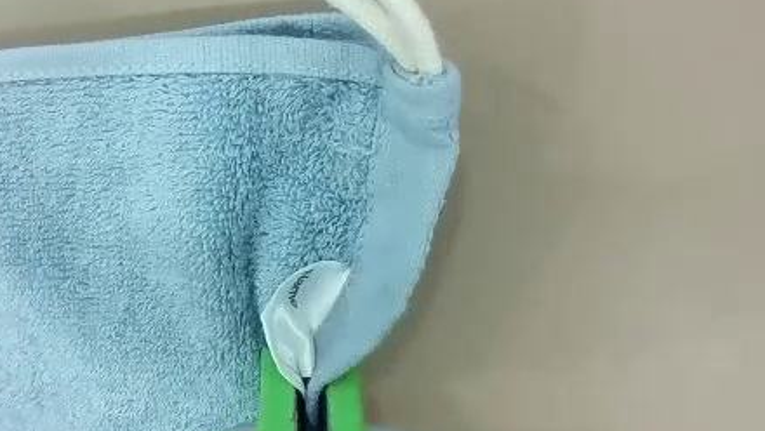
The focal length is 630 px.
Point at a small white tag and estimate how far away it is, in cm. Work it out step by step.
Position in the image: (306, 305)
Opposite edges: (277, 368), (317, 263)
Size in the image = √((317 − 277)² + (368 − 263)²) = 112 px
Real size ≈ 2.4 cm
Distance = focal length × real size ÷ size in the image = 630 × 2.4 ÷ 112 = 13.5 cm
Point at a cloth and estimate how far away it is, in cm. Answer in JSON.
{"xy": [35, 268], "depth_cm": 14.3}
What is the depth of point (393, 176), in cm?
12.5
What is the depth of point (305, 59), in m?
0.124
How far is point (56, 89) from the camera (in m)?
0.141
